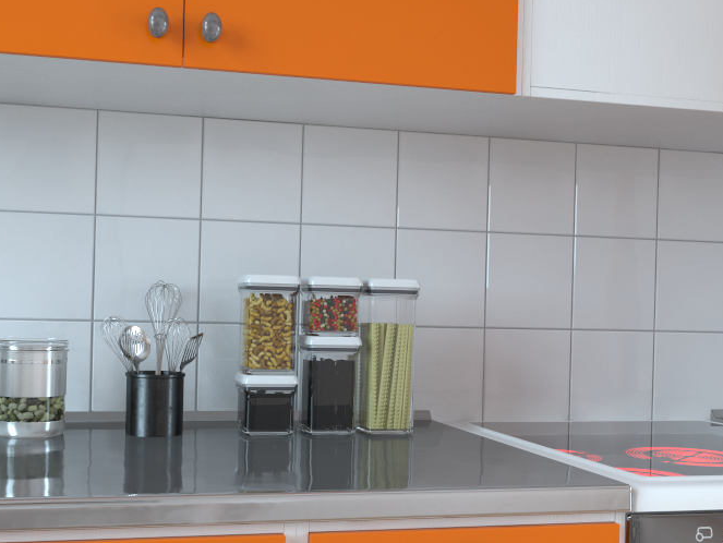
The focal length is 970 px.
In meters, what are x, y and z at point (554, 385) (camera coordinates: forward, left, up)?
(1.94, -0.38, -0.23)

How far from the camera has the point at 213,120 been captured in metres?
1.75

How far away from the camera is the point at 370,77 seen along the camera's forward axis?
1.46 m

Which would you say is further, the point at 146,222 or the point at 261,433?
the point at 146,222

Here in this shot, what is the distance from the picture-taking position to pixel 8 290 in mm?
1627

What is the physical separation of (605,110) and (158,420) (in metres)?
0.89

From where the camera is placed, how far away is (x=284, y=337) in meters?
1.56

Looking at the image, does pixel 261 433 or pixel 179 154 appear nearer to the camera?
pixel 261 433

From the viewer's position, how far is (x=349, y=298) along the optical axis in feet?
5.24

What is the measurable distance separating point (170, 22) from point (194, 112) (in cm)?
35

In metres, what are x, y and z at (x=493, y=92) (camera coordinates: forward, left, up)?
(1.52, -0.20, 0.28)

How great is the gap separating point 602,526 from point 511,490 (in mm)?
131

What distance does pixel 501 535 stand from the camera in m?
1.16

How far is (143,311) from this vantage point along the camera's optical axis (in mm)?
1697

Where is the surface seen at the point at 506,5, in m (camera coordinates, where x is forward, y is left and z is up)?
(1.53, -0.22, 0.41)

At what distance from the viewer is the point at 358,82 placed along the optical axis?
1.46 m

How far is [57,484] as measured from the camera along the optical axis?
1.08 meters

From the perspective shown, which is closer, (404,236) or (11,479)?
(11,479)

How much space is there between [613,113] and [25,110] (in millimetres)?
1005

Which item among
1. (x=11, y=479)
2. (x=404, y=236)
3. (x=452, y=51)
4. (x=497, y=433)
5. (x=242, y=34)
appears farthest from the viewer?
(x=404, y=236)

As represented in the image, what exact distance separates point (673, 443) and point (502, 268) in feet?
1.54

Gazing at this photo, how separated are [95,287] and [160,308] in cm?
12

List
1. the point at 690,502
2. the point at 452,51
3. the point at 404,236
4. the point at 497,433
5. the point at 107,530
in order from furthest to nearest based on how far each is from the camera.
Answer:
the point at 404,236, the point at 497,433, the point at 452,51, the point at 690,502, the point at 107,530
